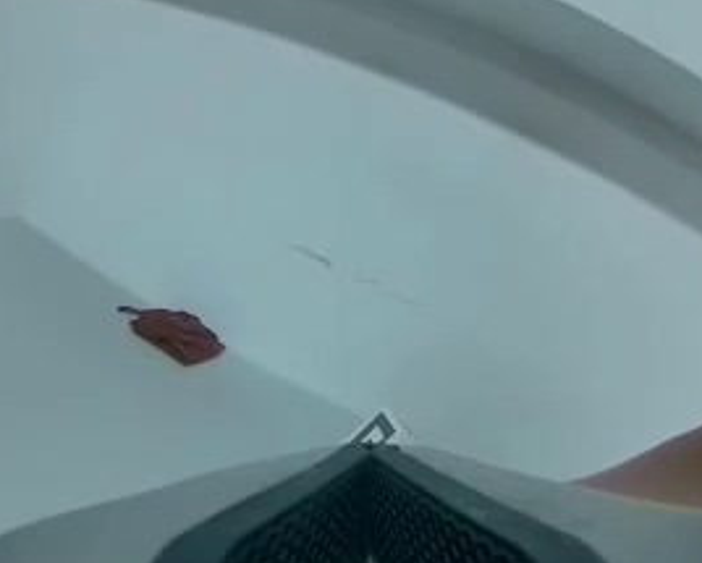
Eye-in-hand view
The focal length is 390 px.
The spot at (x=627, y=239) — depth?
1) 27.0 cm
2) 13.1 cm
3) 55.7 cm

3

Tell me how far into the scene the spot at (x=509, y=137) sits, measured from the camera.
1) 57.6 cm
2) 18.1 cm
3) 32.3 cm

1

The spot at (x=404, y=346) is how far from the camera?
1) 64.3 cm
2) 132.8 cm

1

Along the viewing direction, how far away is the spot at (x=506, y=79)?
1) 56.6 cm
2) 120.5 cm

1

How far away from the viewer does the spot at (x=258, y=140) sit?
1) 43.9 cm
2) 64.8 cm

2

Say how far the spot at (x=404, y=346) is from the spot at (x=627, y=239).
1) 40.5 cm
2) 73.7 cm

1

